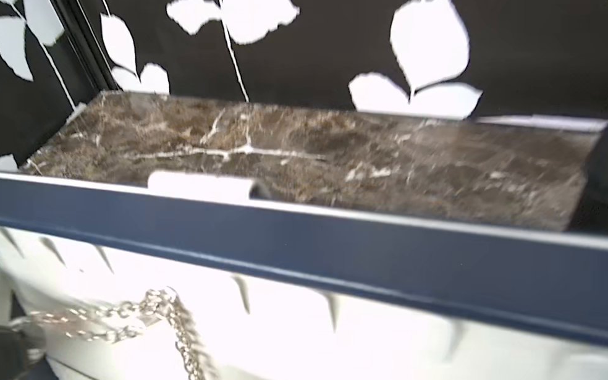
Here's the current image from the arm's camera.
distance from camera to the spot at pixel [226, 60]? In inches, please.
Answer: 23.0 inches.
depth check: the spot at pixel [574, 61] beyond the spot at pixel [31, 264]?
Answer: Yes.
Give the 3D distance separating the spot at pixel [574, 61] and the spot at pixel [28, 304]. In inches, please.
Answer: 18.4 inches.
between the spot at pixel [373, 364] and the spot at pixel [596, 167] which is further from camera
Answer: The spot at pixel [596, 167].
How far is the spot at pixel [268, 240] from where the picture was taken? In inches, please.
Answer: 4.1 inches.
